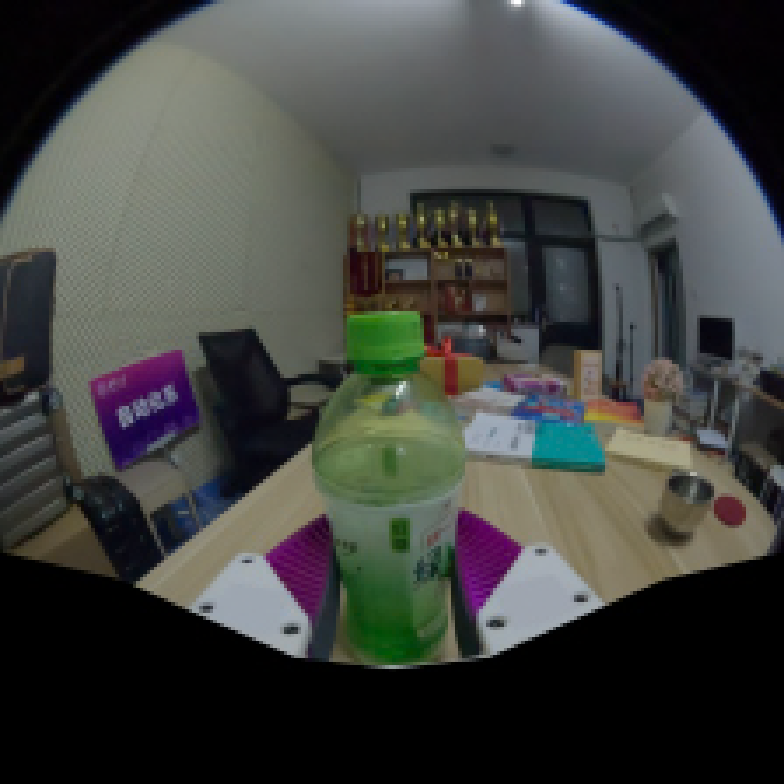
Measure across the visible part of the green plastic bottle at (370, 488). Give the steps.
True size ~ 4.9 cm
Endpoints: (316, 488), (460, 488)
Size in the image = 460 - 316 = 144 px
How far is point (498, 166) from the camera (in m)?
2.732
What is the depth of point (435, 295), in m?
3.116
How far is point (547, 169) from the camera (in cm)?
257.9
